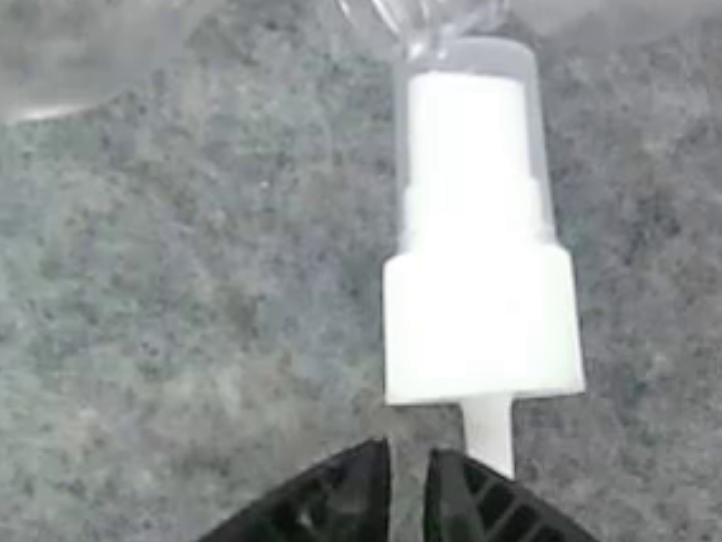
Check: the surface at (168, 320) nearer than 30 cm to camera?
Yes.

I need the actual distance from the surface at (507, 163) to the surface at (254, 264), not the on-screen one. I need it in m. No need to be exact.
Roughly 0.04 m.

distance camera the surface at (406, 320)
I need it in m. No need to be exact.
Roughly 0.14 m.

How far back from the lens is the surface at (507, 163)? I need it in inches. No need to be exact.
Roughly 5 in.

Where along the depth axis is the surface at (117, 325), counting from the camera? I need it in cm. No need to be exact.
Roughly 15 cm.

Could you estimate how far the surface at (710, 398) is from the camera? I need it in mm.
Roughly 157 mm.

